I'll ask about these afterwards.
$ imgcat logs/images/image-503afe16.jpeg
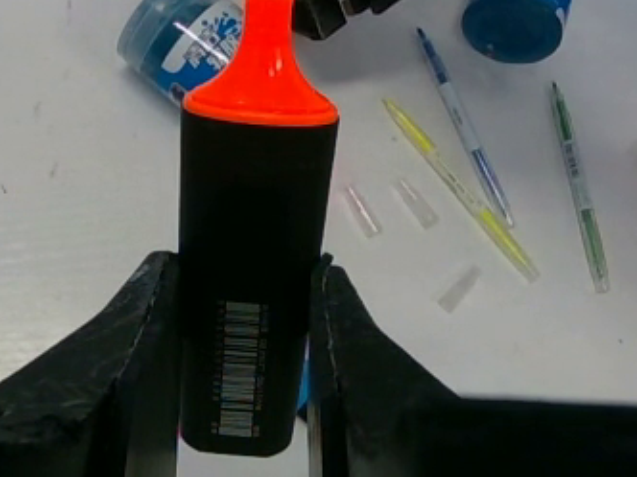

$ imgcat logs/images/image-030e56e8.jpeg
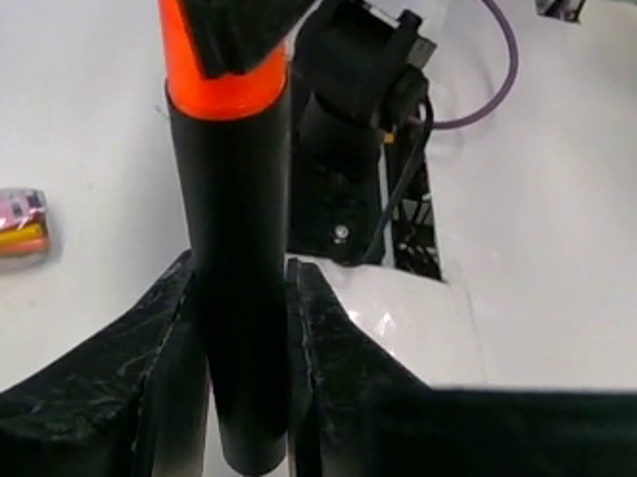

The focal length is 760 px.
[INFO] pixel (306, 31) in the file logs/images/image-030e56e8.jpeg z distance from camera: 47.6cm
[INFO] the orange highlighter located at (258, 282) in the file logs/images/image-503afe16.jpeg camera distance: 13.8cm
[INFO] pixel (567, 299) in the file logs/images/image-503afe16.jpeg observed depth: 47.5cm
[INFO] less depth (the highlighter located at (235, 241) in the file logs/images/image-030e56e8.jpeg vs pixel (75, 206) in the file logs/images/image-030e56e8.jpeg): the highlighter located at (235, 241) in the file logs/images/image-030e56e8.jpeg
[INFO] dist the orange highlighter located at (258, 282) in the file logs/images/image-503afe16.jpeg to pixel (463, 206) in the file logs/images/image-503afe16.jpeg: 35.0cm
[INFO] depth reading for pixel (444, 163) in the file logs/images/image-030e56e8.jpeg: 62.0cm
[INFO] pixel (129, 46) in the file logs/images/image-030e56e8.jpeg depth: 61.2cm
